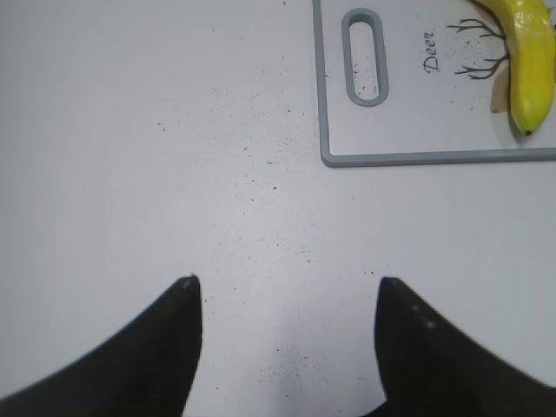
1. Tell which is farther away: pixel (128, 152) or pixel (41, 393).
pixel (128, 152)
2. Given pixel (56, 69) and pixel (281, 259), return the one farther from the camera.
pixel (56, 69)
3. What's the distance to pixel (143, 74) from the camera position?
43.2 cm
